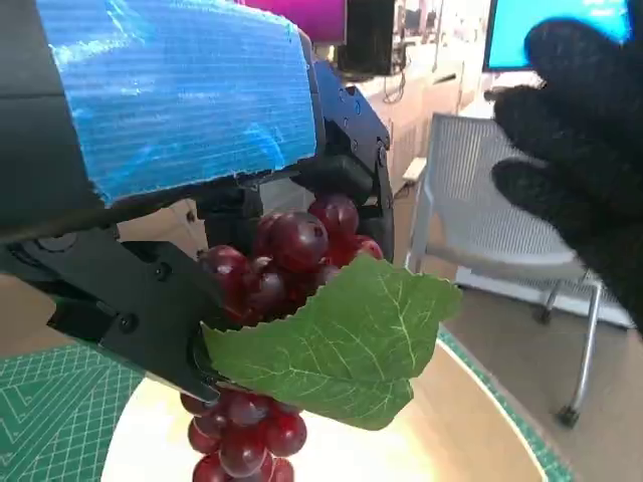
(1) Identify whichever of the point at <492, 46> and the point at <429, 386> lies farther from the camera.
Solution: I think the point at <492, 46>.
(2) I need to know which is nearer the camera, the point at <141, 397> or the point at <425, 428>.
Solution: The point at <141, 397> is in front.
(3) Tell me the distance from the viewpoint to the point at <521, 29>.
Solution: I'd estimate 105.8 centimetres.
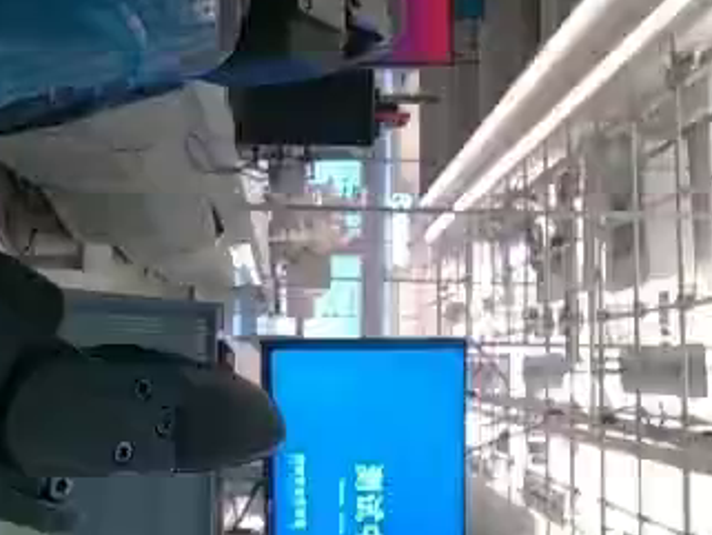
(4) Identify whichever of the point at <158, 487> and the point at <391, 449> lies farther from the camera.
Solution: I think the point at <391, 449>.
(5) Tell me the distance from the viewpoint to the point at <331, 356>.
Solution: I'd estimate 149.6 centimetres.
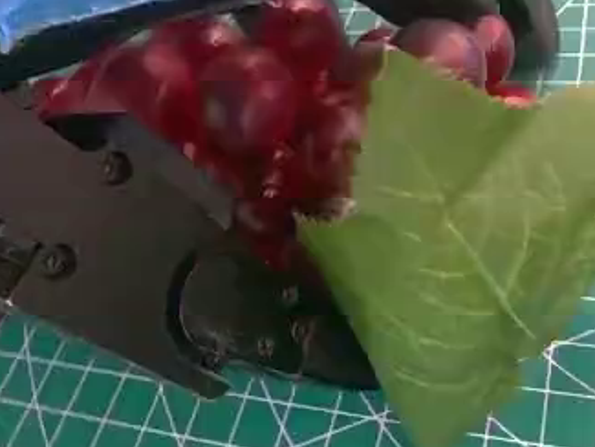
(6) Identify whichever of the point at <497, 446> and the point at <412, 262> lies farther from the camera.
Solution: I think the point at <497, 446>.
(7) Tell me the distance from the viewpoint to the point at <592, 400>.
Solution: I'd estimate 12.3 centimetres.
